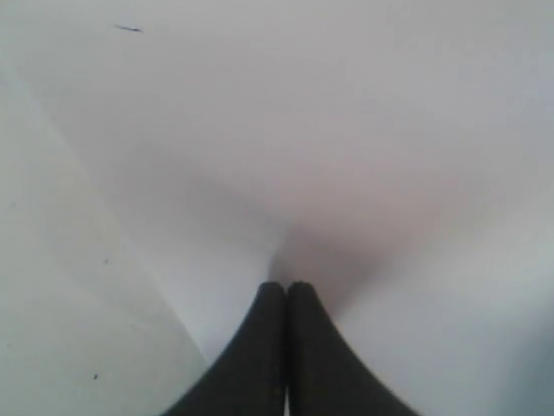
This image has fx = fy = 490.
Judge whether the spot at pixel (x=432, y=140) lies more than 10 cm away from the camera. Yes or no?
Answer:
Yes.
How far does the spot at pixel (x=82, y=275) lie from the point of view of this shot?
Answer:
About 12 cm.
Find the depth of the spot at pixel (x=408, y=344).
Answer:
About 13 cm.
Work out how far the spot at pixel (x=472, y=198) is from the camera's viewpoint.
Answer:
About 15 cm.
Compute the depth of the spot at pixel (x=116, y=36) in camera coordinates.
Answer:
About 14 cm.
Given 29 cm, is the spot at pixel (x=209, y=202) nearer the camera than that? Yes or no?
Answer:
Yes.
